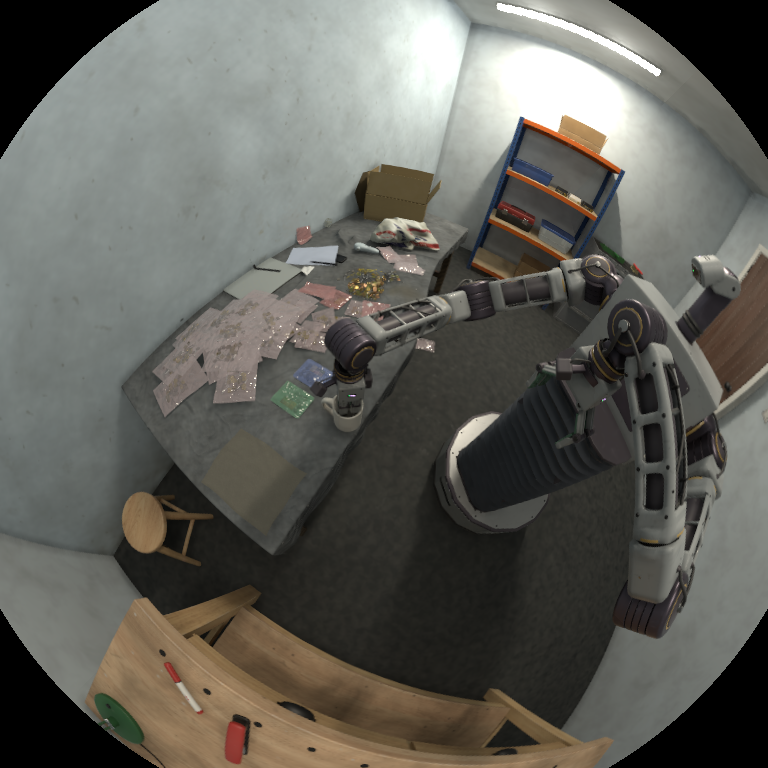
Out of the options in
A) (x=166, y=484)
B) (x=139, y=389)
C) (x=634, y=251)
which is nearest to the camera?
(x=139, y=389)

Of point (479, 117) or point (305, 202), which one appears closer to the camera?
point (305, 202)

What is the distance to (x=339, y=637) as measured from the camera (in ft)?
2.668

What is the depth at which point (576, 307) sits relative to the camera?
2021 mm

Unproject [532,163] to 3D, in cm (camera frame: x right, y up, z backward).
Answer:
(136.9, 203.2, -160.3)

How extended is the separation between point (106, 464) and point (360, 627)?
4.391 ft

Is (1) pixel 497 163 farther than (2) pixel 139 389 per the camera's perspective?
Yes

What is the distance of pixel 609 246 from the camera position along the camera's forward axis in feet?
5.637

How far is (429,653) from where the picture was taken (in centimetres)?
79.4

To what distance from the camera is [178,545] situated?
896mm

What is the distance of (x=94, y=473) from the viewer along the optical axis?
1.989 feet

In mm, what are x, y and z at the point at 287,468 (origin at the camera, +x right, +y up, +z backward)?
(-253, -222, -649)

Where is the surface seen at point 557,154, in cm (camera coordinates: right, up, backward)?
(155.2, 205.3, -139.9)

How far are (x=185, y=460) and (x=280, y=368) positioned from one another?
1.372 feet

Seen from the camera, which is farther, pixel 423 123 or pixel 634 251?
pixel 634 251

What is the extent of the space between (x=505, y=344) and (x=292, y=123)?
1954mm

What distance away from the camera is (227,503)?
56.8cm

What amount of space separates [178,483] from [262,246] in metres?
1.287

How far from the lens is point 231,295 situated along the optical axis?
96.4cm

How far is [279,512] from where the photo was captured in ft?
1.915

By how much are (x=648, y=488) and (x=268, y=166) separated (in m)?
1.428

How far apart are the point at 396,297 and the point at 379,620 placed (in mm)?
1444

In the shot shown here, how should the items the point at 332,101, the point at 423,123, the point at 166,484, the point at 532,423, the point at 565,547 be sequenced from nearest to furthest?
the point at 532,423
the point at 332,101
the point at 166,484
the point at 565,547
the point at 423,123
